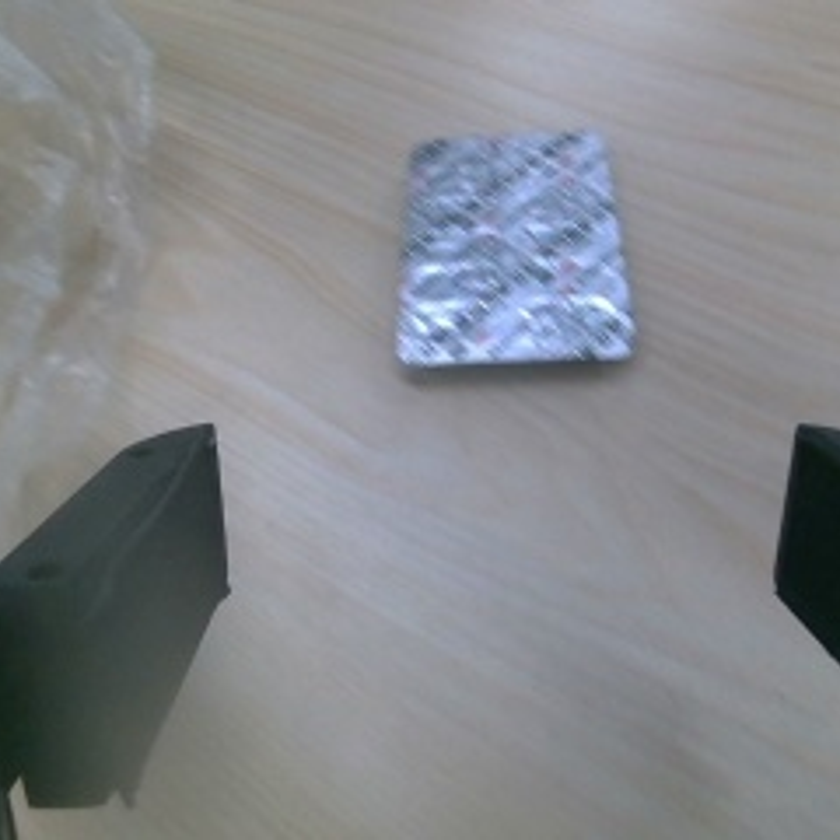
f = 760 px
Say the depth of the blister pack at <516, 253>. Maybe 20.9 cm.
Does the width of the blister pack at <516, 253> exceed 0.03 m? Yes.
